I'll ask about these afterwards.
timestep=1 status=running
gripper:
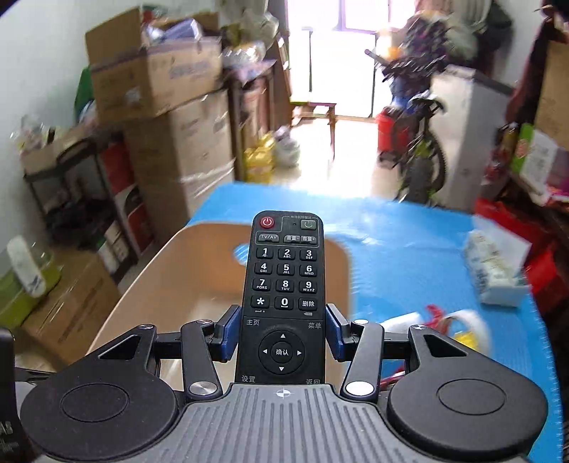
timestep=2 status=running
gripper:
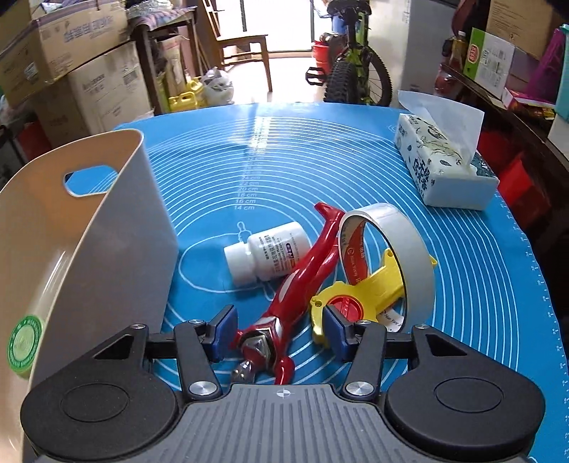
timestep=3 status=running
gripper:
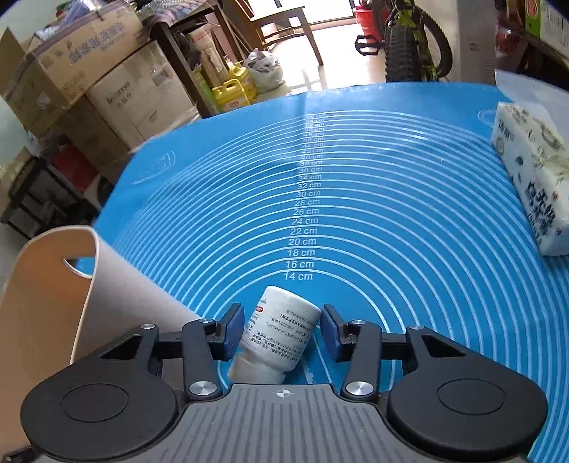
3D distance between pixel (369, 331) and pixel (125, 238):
12.3in
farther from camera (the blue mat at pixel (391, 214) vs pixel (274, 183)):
pixel (274, 183)
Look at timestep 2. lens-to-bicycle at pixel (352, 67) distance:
20.3in
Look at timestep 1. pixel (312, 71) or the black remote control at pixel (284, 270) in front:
the black remote control at pixel (284, 270)
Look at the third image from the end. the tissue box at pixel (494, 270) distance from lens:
12.3in
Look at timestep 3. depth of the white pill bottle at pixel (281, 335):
5.3in
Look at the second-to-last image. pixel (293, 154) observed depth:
12.6in
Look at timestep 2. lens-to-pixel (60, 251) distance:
9.2in
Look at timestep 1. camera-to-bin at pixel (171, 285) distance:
11.5in
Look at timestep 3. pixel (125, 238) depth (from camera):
11.6in
